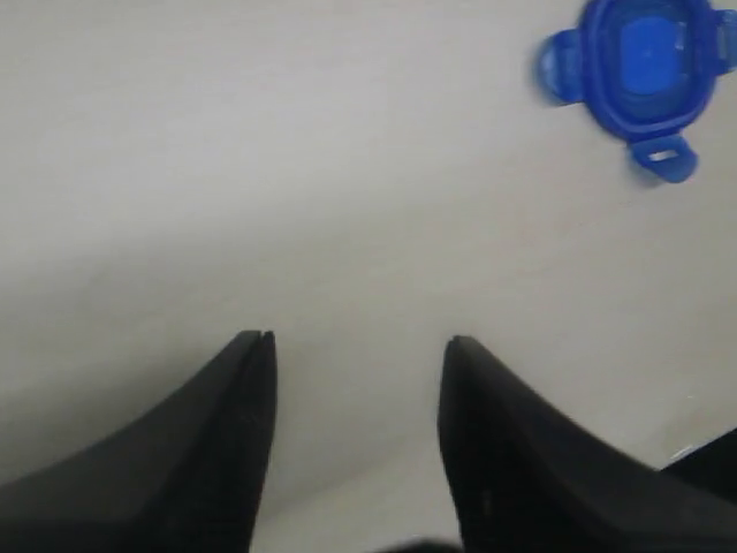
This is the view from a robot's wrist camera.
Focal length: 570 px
point <327, 453> distance from viewpoint ... 0.24 m
depth to the blue lid at <645, 69> ... 0.29 m
sensor-to-point <715, 354> distance ... 0.32 m
point <405, 388> distance from viewpoint ... 0.25 m
point <715, 130> distance from viewpoint ... 0.31 m
